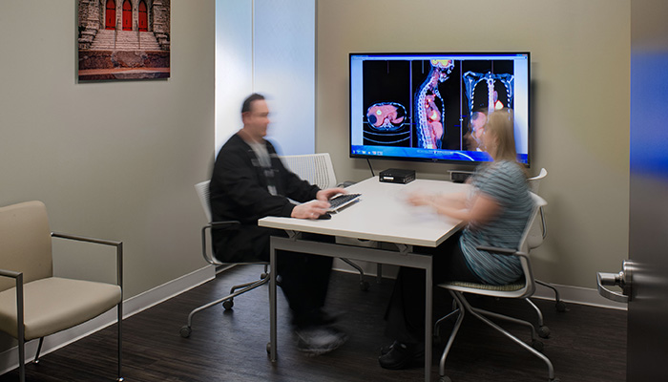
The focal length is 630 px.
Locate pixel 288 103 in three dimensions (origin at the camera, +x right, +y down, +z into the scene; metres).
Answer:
(-0.37, -0.71, 5.12)

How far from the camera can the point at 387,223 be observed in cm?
315

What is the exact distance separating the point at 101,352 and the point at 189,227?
4.18ft

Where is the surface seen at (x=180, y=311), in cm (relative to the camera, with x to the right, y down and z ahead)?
(-101, 79, 415)

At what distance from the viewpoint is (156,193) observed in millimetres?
4238

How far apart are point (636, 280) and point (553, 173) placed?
3.66 m

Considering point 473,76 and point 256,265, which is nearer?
point 473,76

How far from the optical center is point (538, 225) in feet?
13.0

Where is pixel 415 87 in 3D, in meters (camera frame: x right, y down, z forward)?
(0.58, -0.74, 4.53)

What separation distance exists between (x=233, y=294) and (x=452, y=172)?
5.75 feet

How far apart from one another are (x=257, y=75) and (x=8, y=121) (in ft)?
7.66

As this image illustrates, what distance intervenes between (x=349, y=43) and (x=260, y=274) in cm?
190

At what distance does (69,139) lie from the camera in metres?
3.54

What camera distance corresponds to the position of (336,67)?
494cm

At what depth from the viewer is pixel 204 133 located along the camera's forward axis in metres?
4.65

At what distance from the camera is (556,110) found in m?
4.27

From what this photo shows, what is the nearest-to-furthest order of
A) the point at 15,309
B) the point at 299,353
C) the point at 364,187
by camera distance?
the point at 15,309 → the point at 299,353 → the point at 364,187

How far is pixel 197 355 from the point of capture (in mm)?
3479

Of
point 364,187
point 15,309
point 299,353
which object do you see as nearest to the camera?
point 15,309

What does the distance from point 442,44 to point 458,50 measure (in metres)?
0.13

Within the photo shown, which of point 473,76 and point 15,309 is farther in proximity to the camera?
point 473,76

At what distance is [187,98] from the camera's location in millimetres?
4457
